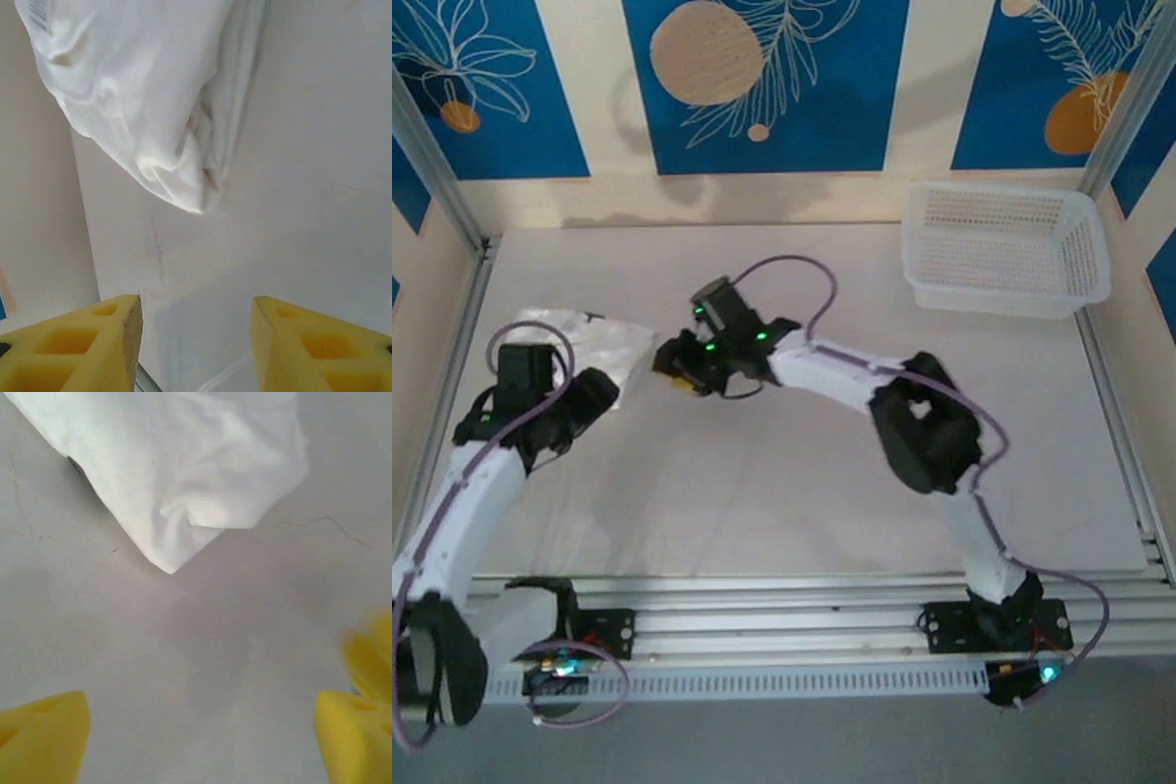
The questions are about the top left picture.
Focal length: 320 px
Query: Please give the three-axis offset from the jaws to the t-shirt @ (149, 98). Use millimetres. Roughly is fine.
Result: Left by 23 millimeters, up by 44 millimeters, forward by 93 millimeters
